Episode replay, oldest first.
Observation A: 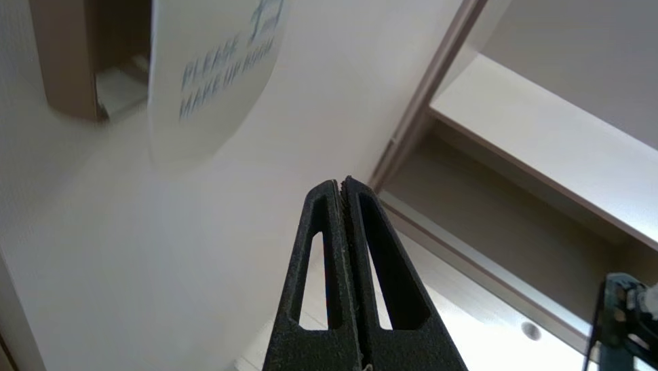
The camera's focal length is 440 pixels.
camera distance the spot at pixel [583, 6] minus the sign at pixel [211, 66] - 113cm
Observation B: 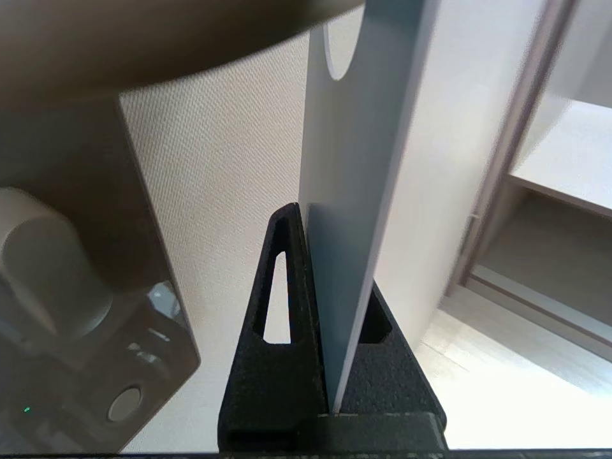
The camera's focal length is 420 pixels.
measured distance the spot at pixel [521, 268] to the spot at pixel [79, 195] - 125cm
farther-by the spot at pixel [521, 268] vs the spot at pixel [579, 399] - 20cm
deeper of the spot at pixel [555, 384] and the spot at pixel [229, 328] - the spot at pixel [555, 384]
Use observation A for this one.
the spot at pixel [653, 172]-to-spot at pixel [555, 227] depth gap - 25cm
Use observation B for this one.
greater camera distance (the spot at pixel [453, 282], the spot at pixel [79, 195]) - the spot at pixel [453, 282]
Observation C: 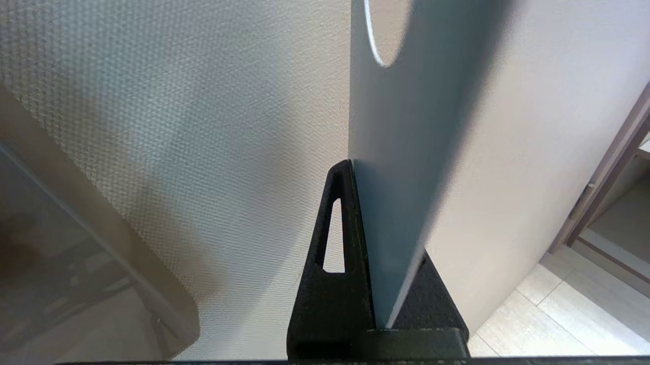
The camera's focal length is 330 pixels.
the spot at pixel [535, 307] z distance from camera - 91cm
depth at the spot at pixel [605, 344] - 82cm
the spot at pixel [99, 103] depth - 13cm
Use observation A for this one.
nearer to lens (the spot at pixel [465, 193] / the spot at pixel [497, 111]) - the spot at pixel [497, 111]
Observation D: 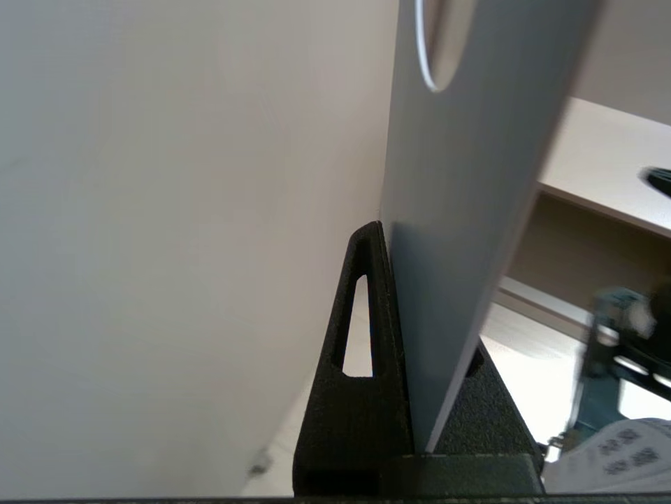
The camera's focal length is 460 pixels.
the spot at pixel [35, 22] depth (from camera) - 28cm
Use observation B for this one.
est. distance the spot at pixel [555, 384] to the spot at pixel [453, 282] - 32cm
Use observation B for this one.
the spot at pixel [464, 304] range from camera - 119cm
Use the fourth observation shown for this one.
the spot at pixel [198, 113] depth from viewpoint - 43cm
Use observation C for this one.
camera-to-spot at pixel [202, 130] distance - 17cm
